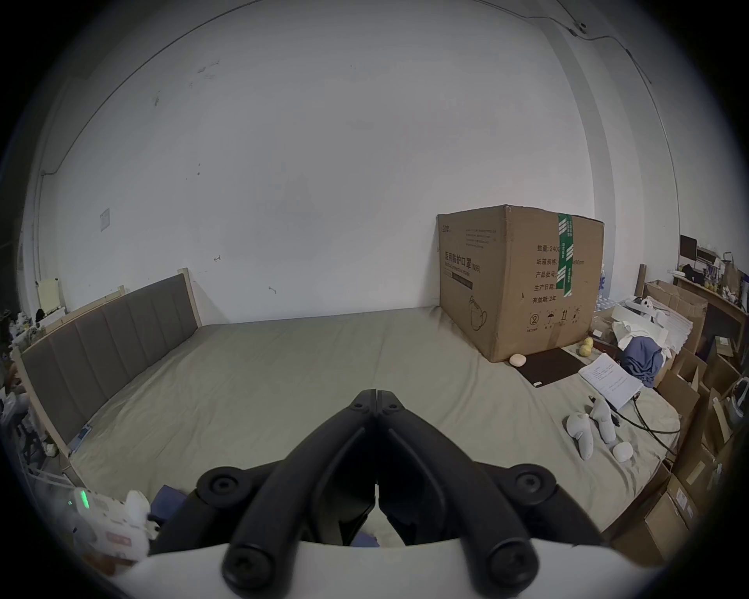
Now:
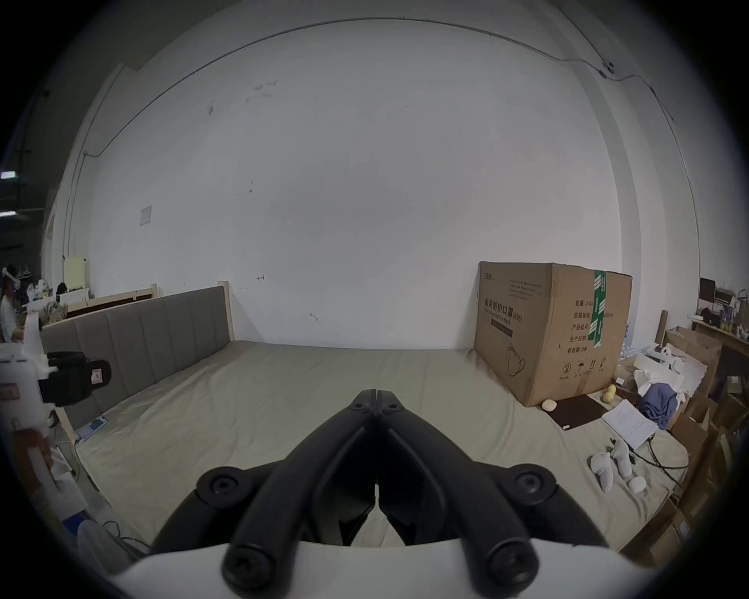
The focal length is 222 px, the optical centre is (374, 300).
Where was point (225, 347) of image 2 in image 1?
[193, 334]
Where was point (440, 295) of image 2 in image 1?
[398, 252]
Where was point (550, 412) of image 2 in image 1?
[519, 367]
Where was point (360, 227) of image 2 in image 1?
[307, 192]
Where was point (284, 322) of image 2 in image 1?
[245, 300]
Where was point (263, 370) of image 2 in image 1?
[226, 350]
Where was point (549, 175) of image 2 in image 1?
[509, 125]
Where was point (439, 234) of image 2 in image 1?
[391, 190]
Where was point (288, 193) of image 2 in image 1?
[234, 169]
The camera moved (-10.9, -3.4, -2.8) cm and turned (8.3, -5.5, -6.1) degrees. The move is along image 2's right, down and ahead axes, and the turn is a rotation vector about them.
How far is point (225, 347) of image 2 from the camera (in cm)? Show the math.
In image 1: (193, 334)
Lens distortion: too large to triangulate
Depth by eye ≈ 111.8 cm
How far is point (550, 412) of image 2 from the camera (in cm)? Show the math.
In image 1: (519, 367)
Lens distortion: too large to triangulate
Depth by eye ≈ 52.9 cm
